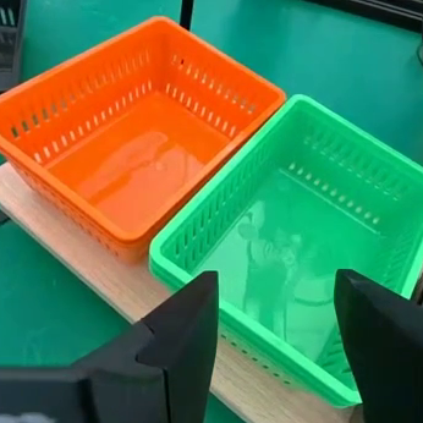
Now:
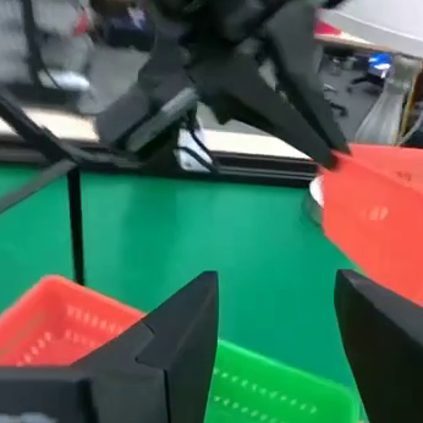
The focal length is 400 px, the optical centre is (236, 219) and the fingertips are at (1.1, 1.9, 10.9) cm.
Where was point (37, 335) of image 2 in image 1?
[136, 79]
